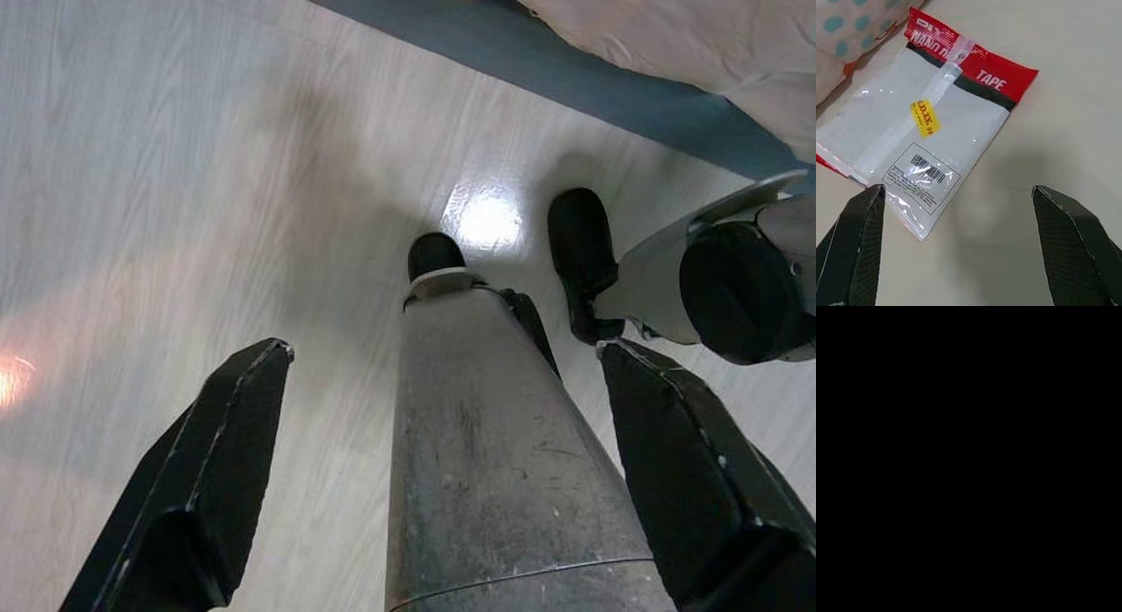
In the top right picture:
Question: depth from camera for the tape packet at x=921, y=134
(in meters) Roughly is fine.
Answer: It's 0.30 m away.

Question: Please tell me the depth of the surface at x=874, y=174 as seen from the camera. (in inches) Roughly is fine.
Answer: The camera is 11 in from the surface at x=874, y=174.

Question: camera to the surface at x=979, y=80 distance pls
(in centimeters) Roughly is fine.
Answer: It's 31 cm away.

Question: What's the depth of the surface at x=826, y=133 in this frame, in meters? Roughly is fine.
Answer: Depth: 0.30 m.

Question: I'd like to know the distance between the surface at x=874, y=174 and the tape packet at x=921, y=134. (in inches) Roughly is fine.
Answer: 2 in

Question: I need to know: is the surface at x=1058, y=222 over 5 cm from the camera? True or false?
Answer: True

